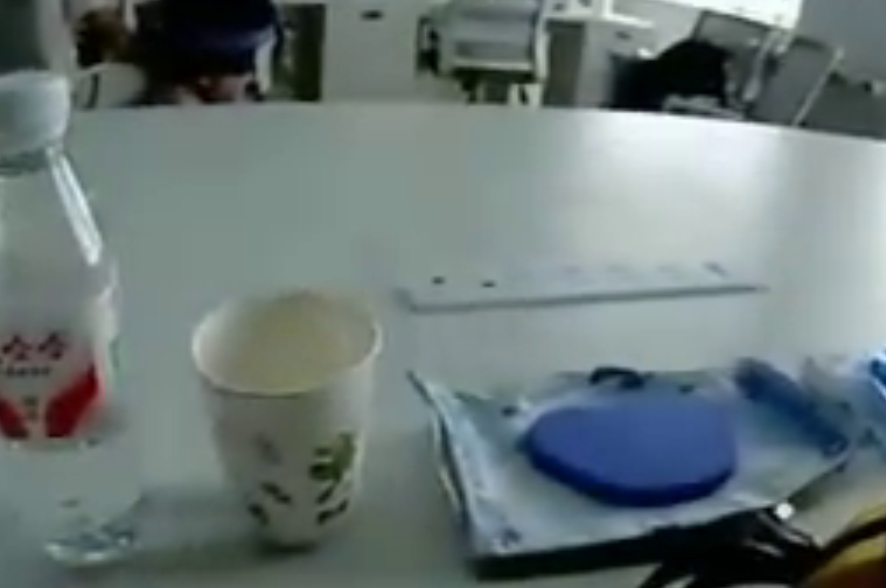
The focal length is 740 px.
<question>If the photo is rotated 90 degrees clockwise, which ends up farther right: the white power strip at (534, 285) or the blue disc?
A) the blue disc
B) the white power strip</question>
<answer>B</answer>
<question>Which way should a wrist camera swing, left or right, to re-center its view from the white power strip to the paper cup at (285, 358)?
A) right
B) left</question>
<answer>B</answer>
<question>Would the blue disc be cut away before the middle if you cropped the photo bit by bit from its right side?
A) no
B) yes</question>
<answer>B</answer>
<question>Cropping steadily from the right border, which object starts losing pixels first: the paper cup or the blue disc?
A) the paper cup
B) the blue disc</question>
<answer>B</answer>
